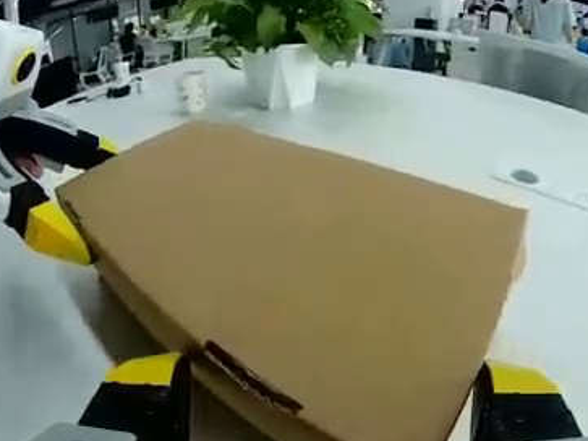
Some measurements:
The spot at pixel x=120, y=326 sits 22.8 centimeters from the camera.
The spot at pixel x=490, y=59 sits 87.5 centimeters from the camera.
The spot at pixel x=444, y=308 sits 10.6 centimeters from the camera.
The spot at pixel x=459, y=250 sits 12.9 centimeters from the camera.
